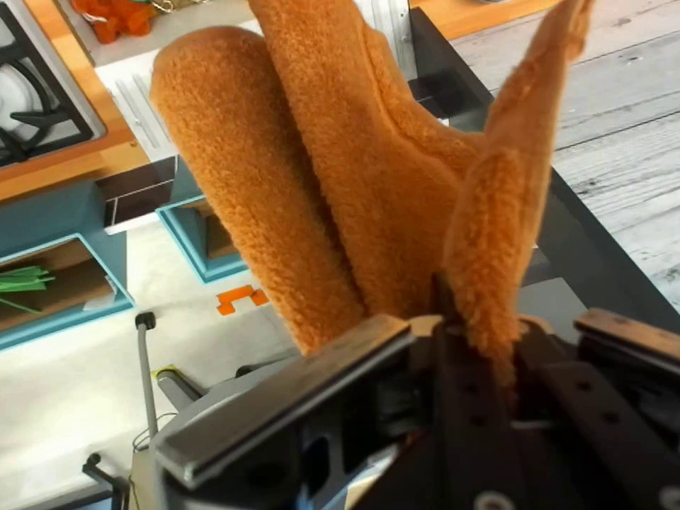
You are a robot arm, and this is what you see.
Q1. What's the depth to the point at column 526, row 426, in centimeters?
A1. about 9.1 centimeters

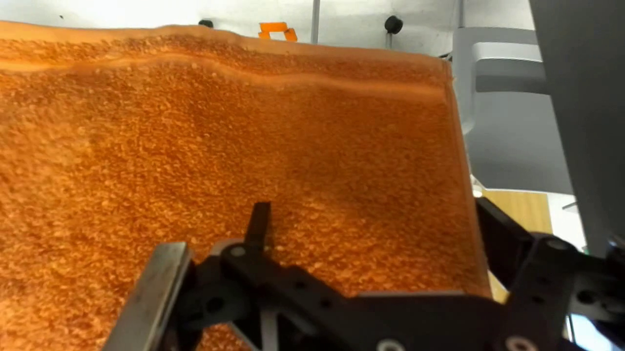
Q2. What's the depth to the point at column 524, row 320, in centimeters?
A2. about 8.0 centimeters

